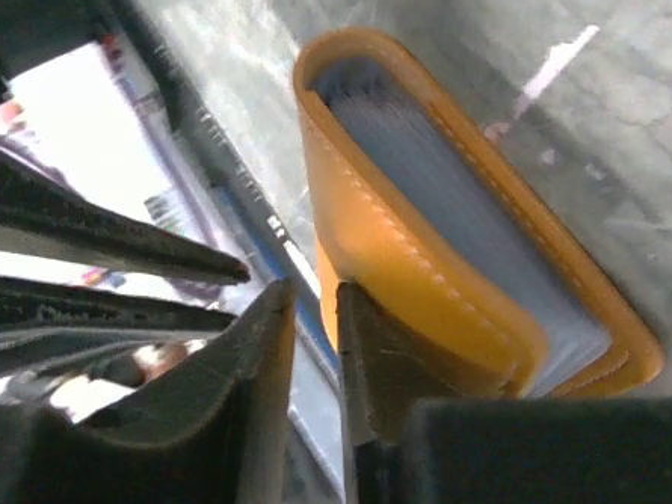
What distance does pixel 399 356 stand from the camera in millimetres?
98

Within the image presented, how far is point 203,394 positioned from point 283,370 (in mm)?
39

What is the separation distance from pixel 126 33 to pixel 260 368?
29.1 cm

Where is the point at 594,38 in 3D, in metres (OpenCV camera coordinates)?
(0.032, -0.026, 0.078)

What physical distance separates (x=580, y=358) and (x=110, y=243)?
0.299ft

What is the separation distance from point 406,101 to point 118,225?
6.4 centimetres

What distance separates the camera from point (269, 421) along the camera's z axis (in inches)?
3.98

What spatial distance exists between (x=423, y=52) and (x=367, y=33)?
0.011 m

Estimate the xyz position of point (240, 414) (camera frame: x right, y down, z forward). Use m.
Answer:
(-0.011, 0.019, 0.077)

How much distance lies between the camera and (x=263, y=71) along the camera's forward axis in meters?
0.198

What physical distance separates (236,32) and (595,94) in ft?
0.466

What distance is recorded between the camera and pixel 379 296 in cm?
12.4

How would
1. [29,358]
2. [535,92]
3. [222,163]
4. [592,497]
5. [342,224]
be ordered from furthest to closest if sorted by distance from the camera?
1. [222,163]
2. [29,358]
3. [342,224]
4. [535,92]
5. [592,497]

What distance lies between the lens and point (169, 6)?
25.6 cm

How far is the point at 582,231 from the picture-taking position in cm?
10.3

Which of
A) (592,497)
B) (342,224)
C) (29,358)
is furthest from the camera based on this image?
(29,358)

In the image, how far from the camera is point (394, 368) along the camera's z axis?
9.2 centimetres

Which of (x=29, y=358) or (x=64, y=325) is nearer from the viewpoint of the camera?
(x=64, y=325)

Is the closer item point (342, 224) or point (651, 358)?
point (651, 358)

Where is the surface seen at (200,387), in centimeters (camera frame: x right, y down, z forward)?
(-1.7, 1.7, 8.6)

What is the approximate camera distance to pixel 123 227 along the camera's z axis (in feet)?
0.442

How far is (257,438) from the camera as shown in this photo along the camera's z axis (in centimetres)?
8.8

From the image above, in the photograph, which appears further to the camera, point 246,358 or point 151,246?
point 151,246
